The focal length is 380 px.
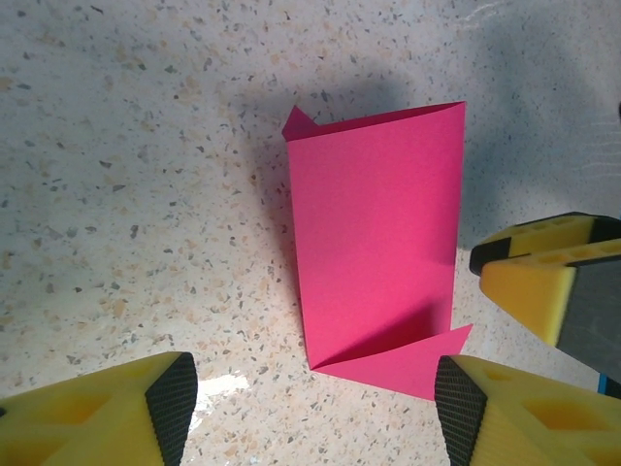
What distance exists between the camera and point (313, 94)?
162mm

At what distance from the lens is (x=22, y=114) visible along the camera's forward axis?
0.099 metres

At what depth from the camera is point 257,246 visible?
0.491 feet

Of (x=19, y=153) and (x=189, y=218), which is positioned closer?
(x=19, y=153)

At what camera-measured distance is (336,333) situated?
0.172 meters

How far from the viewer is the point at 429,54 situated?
0.696 feet

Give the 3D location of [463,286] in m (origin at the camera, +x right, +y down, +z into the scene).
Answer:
(0.105, 0.037, 0.258)

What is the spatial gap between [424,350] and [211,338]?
0.111 metres

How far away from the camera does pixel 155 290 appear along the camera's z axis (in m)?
0.126

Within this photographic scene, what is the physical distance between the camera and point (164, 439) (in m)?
0.077

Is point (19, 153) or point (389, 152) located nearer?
point (19, 153)

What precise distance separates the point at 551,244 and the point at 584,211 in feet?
0.959

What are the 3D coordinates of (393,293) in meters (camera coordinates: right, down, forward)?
(0.040, 0.029, 0.181)

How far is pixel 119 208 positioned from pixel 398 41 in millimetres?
159

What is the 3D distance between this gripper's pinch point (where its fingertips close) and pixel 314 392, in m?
0.093

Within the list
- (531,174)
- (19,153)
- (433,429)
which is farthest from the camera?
(531,174)

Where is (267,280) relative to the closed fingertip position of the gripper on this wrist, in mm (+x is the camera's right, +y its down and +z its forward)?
(-19, -15, 61)

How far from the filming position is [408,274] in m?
0.182

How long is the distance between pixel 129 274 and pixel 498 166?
0.852 feet

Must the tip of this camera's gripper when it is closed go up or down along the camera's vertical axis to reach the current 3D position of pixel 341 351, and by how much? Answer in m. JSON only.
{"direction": "down", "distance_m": 0.022}

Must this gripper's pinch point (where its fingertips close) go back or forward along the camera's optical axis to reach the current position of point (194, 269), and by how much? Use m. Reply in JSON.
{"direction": "forward", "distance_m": 0.041}

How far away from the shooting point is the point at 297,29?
153 mm

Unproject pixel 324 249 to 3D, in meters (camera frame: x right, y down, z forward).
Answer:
(0.006, 0.007, 0.153)

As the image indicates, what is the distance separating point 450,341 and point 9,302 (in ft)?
0.607

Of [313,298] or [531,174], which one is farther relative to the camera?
[531,174]

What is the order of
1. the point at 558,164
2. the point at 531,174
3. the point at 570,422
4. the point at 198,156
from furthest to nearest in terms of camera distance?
the point at 558,164 → the point at 531,174 → the point at 198,156 → the point at 570,422
